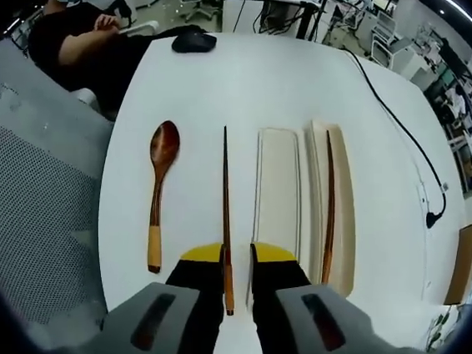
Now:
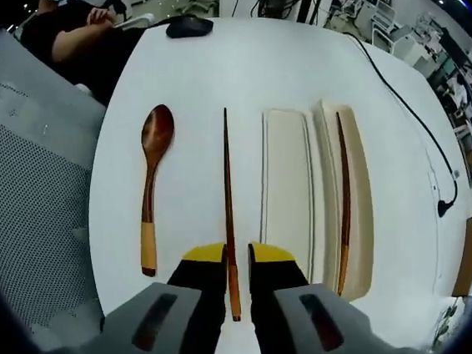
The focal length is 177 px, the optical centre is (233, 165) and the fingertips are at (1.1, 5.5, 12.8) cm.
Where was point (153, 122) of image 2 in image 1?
[161, 137]
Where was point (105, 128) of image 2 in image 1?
[113, 141]
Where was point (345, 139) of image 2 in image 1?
[333, 156]
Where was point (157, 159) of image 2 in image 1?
[164, 171]
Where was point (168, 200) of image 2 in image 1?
[173, 208]
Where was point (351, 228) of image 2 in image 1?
[335, 235]
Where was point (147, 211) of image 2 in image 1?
[154, 216]
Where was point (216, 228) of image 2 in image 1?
[214, 231]
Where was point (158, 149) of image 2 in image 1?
[165, 162]
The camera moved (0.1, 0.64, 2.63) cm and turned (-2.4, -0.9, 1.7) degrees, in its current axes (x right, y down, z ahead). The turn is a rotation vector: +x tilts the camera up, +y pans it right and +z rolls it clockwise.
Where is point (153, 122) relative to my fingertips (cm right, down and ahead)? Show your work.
Same point in image 1: (161, 137)
Lens distortion: too large to triangulate
Depth ≈ 17.6 cm
Right of the camera ≈ -8.7 cm
Down from the camera ≈ -4.7 cm
Offset = (right, down, depth) − fingertips = (-8.7, -4.7, 17.6) − (1.1, 5.5, 12.8) = (-9.8, -10.2, 4.8) cm
Between the fingers? no
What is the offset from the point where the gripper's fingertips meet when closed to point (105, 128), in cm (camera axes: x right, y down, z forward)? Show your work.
Same point in image 1: (113, 141)
Lens distortion: too large to triangulate
Depth ≈ 19.3 cm
Right of the camera ≈ -17.7 cm
Down from the camera ≈ -5.1 cm
Offset = (right, down, depth) − fingertips = (-17.7, -5.1, 19.3) − (1.1, 5.5, 12.8) = (-18.8, -10.6, 6.5) cm
Between the fingers? no
